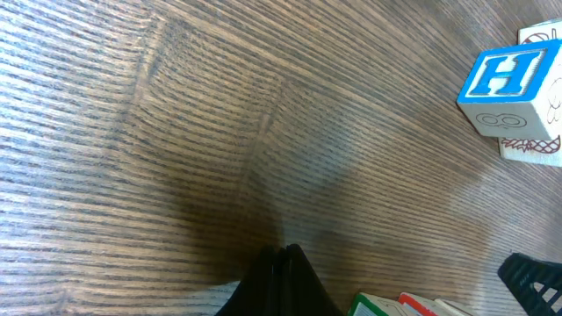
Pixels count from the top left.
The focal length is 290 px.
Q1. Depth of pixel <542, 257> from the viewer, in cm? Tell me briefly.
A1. Along the camera's viewing axis, pixel <542, 257> is 21.7 centimetres out.

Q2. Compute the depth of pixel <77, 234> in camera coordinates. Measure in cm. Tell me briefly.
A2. The estimated depth of pixel <77, 234> from the camera is 7.2 centimetres.

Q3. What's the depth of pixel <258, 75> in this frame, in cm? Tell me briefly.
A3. In camera coordinates, pixel <258, 75> has a depth of 8.7 centimetres.

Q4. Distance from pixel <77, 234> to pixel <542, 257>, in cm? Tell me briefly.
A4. The distance separating pixel <542, 257> and pixel <77, 234> is roughly 29.7 centimetres.

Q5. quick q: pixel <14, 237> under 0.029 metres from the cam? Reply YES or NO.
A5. NO.

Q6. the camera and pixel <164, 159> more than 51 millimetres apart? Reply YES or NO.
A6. YES.

